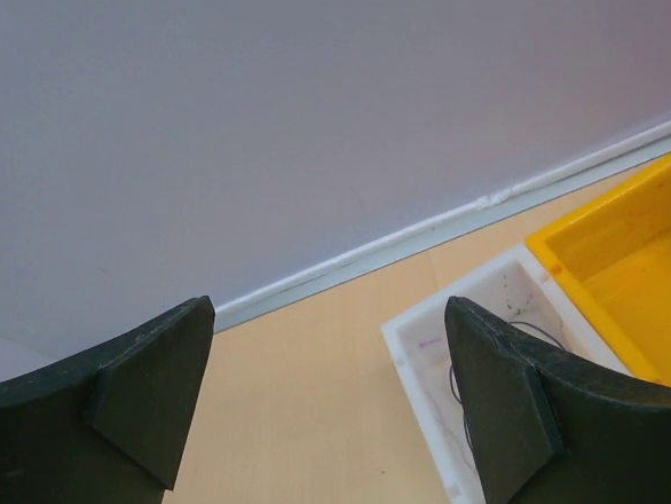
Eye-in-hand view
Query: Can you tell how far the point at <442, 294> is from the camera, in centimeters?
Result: 32.7 centimeters
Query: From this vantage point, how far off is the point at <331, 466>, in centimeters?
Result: 37.9 centimeters
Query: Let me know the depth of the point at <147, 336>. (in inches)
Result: 4.2 inches
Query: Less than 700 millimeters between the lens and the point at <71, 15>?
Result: yes
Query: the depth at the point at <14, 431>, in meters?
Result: 0.062 meters
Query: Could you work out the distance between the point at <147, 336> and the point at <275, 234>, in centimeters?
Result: 37.8 centimeters
